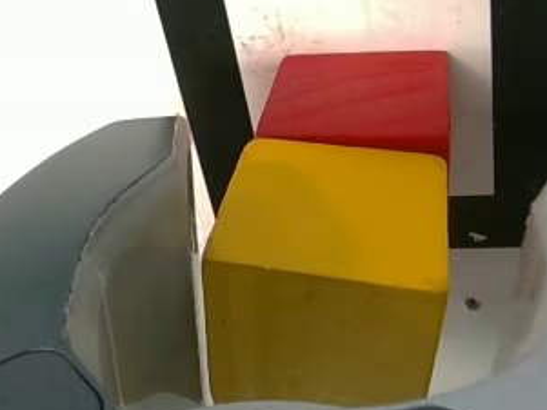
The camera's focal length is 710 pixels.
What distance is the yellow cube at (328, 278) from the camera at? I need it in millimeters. Maybe 118 mm.
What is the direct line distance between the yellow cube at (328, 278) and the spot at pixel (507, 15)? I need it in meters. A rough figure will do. approx 0.09 m
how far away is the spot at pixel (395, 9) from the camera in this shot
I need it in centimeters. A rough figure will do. It's roughly 17 cm from the lens.
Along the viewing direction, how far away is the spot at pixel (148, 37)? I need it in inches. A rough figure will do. Estimated at 7 in.
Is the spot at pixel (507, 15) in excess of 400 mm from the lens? no
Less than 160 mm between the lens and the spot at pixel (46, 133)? no
